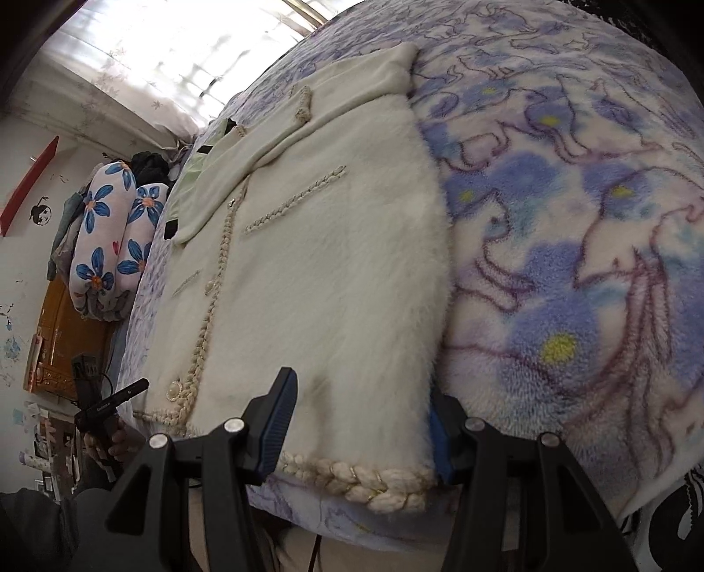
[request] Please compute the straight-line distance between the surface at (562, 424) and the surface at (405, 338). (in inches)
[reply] 3.1 in
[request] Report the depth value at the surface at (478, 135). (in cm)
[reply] 15.2 cm
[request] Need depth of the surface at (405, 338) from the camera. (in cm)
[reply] 11.6 cm
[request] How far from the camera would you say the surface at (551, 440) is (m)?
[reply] 0.059 m
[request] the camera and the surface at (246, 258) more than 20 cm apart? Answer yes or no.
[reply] yes
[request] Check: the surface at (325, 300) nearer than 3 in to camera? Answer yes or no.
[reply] no
